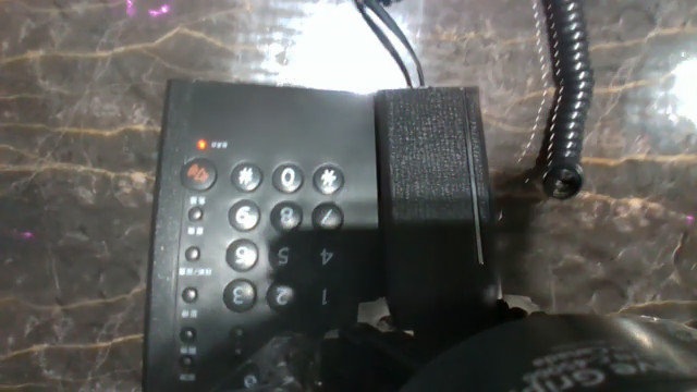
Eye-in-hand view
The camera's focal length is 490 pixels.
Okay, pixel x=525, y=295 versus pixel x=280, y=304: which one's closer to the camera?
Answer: pixel x=280, y=304
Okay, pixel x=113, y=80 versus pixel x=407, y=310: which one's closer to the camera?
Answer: pixel x=407, y=310
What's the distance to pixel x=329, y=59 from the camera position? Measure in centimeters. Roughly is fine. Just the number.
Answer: 25
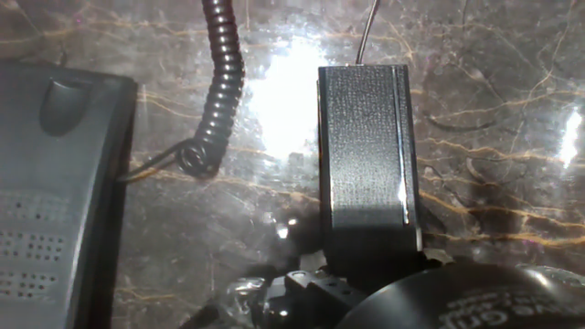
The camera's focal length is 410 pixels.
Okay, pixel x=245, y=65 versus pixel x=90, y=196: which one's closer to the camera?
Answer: pixel x=90, y=196
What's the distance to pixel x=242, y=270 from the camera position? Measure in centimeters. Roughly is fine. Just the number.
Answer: 23
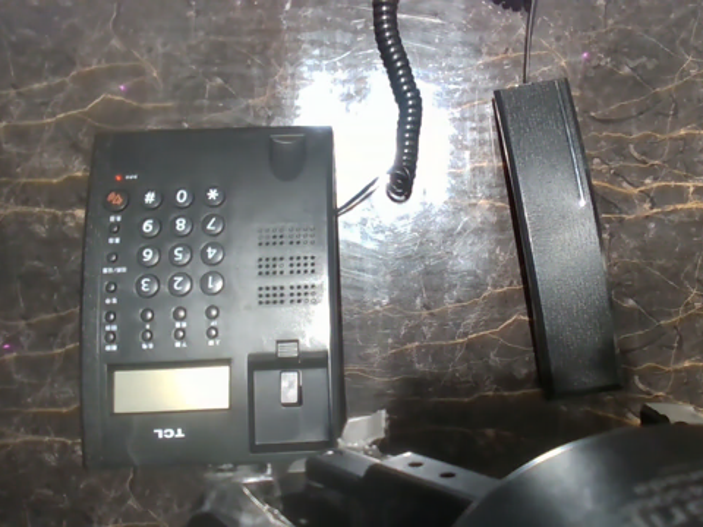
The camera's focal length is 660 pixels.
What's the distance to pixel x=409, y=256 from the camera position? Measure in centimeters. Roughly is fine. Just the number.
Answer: 42
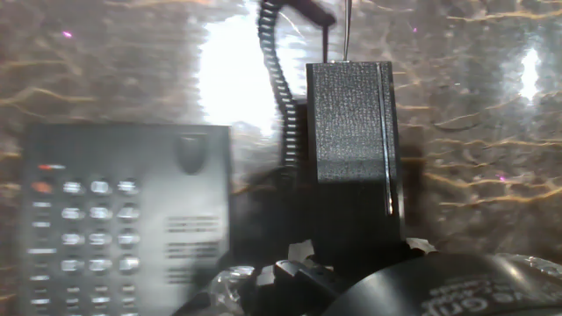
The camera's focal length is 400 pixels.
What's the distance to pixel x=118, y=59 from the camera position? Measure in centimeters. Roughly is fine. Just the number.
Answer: 30
